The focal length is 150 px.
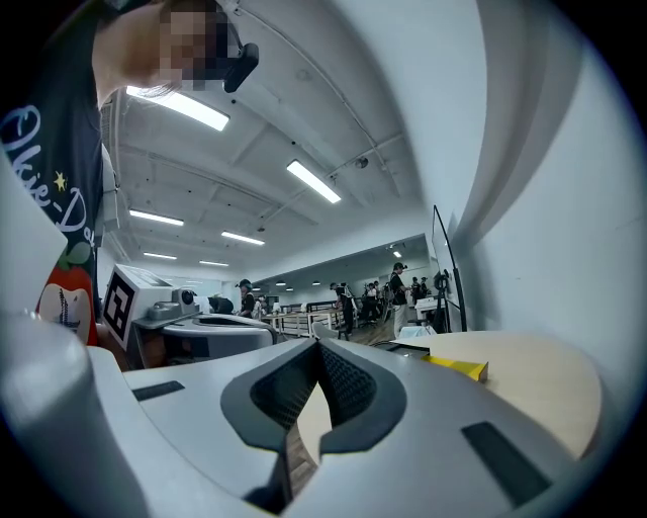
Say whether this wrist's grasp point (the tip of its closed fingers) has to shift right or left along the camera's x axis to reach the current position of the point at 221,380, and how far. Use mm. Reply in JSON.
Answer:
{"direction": "left", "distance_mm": 35}

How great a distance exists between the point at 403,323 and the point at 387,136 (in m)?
3.52

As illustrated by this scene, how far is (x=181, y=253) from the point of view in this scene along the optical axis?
456.2 centimetres

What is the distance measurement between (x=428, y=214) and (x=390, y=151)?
143.7 cm

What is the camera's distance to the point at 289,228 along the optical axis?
15.979 ft

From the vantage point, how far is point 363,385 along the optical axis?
2.56 inches

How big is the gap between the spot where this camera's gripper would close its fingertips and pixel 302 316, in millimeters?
4270

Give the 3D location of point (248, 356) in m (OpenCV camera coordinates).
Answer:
(-0.041, 0.054, 0.074)

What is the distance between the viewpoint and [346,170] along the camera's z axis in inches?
98.24

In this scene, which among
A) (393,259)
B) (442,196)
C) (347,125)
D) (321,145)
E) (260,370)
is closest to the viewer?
(260,370)

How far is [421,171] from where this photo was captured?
5.623 feet

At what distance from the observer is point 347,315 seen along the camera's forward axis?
13.411 ft

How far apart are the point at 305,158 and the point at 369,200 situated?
71.74 inches

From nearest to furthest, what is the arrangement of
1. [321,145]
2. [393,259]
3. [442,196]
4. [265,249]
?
[442,196], [321,145], [393,259], [265,249]

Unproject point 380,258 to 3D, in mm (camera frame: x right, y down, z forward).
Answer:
(1929, -90, 4767)

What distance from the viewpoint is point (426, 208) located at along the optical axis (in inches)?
101.85

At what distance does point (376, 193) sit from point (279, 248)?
3638mm

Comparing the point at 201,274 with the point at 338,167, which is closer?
the point at 338,167

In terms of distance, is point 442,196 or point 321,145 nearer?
point 442,196

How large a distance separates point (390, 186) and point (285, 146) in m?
2.32

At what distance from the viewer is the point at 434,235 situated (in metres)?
1.67

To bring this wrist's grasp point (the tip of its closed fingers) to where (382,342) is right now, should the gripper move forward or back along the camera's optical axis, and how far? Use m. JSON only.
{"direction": "forward", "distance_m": 0.538}

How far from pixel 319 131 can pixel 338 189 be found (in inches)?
54.14

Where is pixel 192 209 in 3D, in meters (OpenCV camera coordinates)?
(-3.397, -1.358, 3.218)

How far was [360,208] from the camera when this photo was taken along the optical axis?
373.1 cm

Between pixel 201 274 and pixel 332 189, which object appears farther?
pixel 201 274

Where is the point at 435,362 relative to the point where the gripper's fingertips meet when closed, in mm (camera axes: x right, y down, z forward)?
(419, 314, 308)
